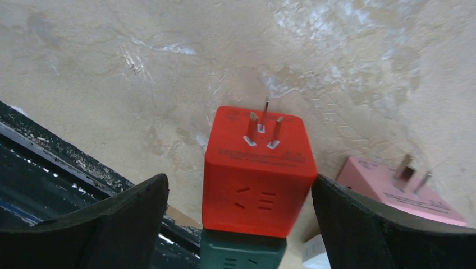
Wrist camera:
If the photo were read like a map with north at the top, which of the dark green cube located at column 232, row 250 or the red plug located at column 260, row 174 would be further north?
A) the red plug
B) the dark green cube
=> A
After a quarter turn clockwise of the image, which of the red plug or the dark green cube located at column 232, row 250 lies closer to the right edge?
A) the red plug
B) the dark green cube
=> A
